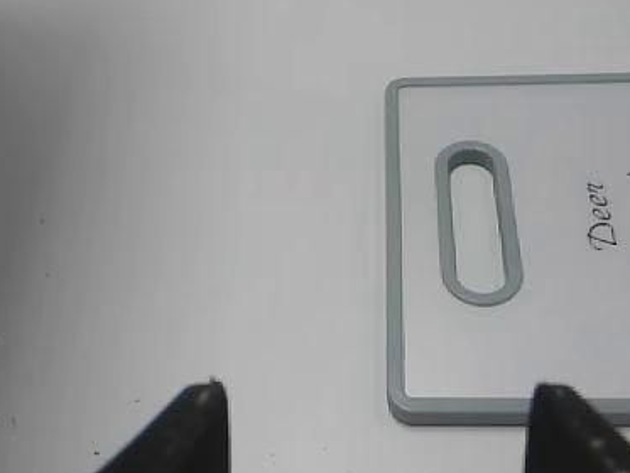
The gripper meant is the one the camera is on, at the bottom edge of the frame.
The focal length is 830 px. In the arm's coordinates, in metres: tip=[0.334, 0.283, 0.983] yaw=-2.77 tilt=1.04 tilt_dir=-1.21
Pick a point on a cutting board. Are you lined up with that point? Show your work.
Cutting board: pixel (629, 250)
Where the gripper would land if it went straight down: below the image
Offset right in the image ≈ 0.136 m
Offset up in the image ≈ 0.207 m
Image right, in the arm's axes = (cos(yaw), sin(yaw)) = (cos(-2.77), sin(-2.77)) = (-0.932, -0.363)
Image up, in the arm's axes = (-sin(yaw), cos(yaw)) = (0.363, -0.932)
Move = offset right * image right + offset up * image up = 0.136 * (-0.932, -0.363) + 0.207 * (0.363, -0.932) = (-0.052, -0.242) m
New position = tip + move = (0.334, 0.283) + (-0.052, -0.242) = (0.282, 0.041) m
Length of the move = sqrt((-0.052)^2 + (-0.242)^2) = 0.248 m
Lined up (within 0.02 m)? 0.248 >= 0.02, so no
